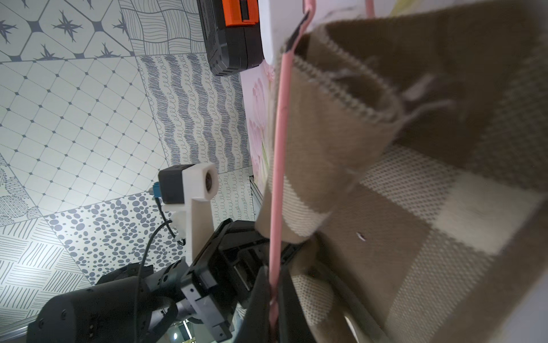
1. The point at column 172, row 66 or the point at column 309, row 320: which one is farther away from the camera?
The point at column 172, row 66 is the farther one.
2. Along the viewing direction, how far away is the point at column 66, row 109? I need it in inches.
Depth: 18.5 in.
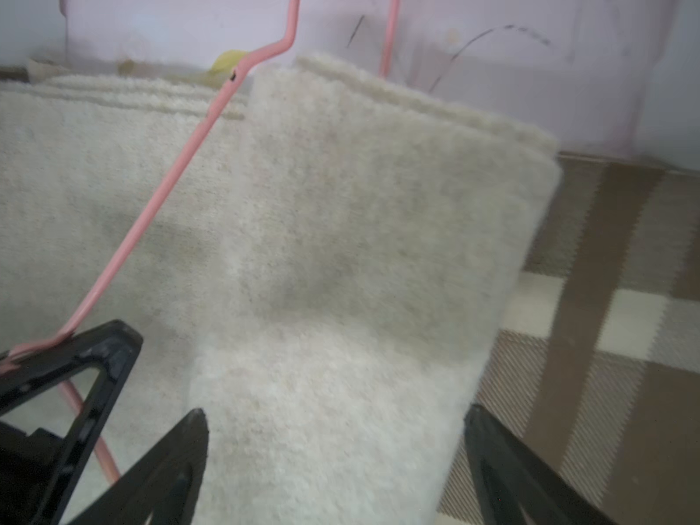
3. Along the viewing direction, how far away is the point at column 180, row 88? I need it in inches.
Depth: 5.9 in.
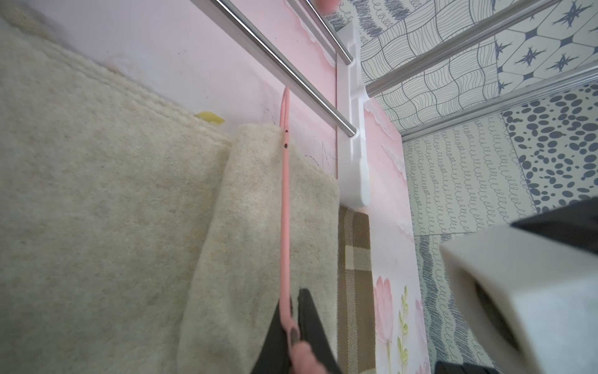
4. Along the viewing direction, how far away is the point at column 306, row 29? I need it in inches.
Depth: 15.0 in.
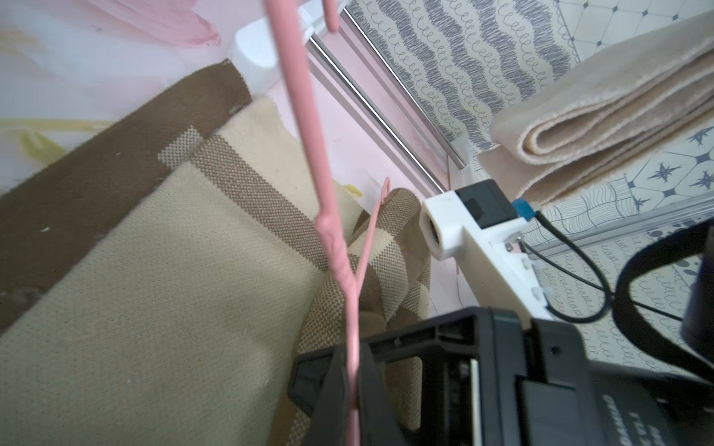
5. Along the viewing direction, how far away is the point at column 342, row 377? I need it in inches.
Depth: 3.0 in.
